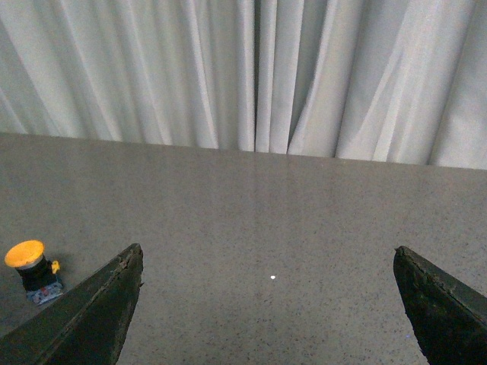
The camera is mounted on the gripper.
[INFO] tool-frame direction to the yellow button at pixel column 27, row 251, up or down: down
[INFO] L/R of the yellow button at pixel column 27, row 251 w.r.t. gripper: left
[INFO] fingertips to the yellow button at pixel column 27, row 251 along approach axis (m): 0.178
